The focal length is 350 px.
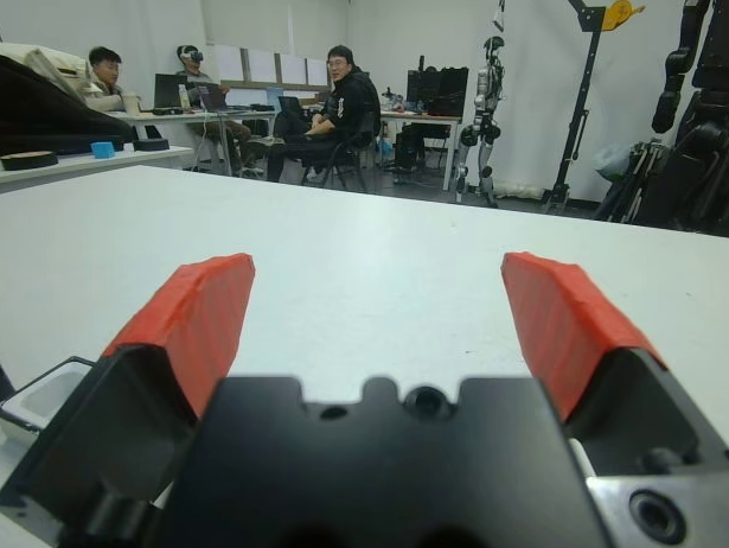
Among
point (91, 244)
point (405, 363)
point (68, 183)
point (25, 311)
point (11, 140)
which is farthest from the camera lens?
point (11, 140)

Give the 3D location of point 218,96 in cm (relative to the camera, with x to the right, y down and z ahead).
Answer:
(-91.9, -111.5, 232.9)

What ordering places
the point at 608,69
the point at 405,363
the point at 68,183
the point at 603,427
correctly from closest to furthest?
the point at 603,427 < the point at 405,363 < the point at 68,183 < the point at 608,69

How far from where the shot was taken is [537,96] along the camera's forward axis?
2458 millimetres

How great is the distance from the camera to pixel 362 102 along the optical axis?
2.29m

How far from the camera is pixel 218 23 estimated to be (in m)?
3.10

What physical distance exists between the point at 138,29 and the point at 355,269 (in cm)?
324.9

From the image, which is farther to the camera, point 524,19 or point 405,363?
point 524,19

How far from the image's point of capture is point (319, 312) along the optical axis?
0.30 m

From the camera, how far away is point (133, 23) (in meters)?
2.59

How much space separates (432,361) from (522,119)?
2.79 metres

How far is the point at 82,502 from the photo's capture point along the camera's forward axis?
0.182ft

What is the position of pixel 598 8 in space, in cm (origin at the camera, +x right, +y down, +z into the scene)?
(133.4, -151.4, 202.7)

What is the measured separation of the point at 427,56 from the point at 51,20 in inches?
101.29

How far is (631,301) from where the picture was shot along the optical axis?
1.055 ft

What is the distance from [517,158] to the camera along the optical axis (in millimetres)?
2643

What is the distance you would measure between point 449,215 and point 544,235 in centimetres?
14.5

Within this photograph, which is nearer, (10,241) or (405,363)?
(405,363)

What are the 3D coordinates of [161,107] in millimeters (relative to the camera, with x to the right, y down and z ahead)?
(-1181, -969, 2153)

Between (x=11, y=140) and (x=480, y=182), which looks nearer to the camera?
(x=11, y=140)

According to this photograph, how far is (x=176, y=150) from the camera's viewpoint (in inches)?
40.41

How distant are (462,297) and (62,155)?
1078 mm

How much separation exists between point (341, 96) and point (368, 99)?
6.46 inches
